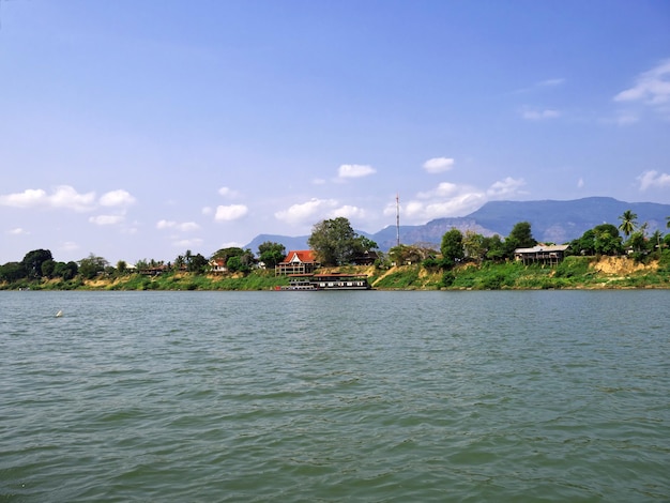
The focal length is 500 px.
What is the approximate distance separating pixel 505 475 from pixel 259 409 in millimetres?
6848

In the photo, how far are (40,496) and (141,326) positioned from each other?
3237 cm

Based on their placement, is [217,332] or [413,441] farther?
[217,332]

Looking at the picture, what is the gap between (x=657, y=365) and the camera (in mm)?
19125

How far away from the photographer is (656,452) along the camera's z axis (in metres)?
10.0

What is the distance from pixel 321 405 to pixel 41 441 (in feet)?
22.2

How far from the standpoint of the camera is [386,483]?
343 inches

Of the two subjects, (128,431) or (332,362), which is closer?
(128,431)

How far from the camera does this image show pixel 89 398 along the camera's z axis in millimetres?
15195

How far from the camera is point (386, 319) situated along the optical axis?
140ft

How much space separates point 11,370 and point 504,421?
18762 mm

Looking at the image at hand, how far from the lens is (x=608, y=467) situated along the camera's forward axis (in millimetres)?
9328

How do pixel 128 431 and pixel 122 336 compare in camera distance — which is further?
pixel 122 336

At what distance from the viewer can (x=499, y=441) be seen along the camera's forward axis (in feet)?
35.3

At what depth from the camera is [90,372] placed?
19.5 metres

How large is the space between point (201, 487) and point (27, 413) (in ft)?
25.8

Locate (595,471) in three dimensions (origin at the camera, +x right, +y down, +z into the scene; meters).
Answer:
(4.73, 3.99, 9.14)

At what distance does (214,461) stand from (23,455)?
4055 millimetres

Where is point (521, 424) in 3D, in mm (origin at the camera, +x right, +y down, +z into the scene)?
(4420, 4091, 11922)

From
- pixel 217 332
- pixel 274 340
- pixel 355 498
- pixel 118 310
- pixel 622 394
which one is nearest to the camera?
pixel 355 498

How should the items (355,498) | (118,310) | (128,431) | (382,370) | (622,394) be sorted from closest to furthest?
1. (355,498)
2. (128,431)
3. (622,394)
4. (382,370)
5. (118,310)

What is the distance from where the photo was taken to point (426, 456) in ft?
32.7

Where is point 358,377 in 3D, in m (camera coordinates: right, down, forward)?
(0.81, 4.43, 17.75)
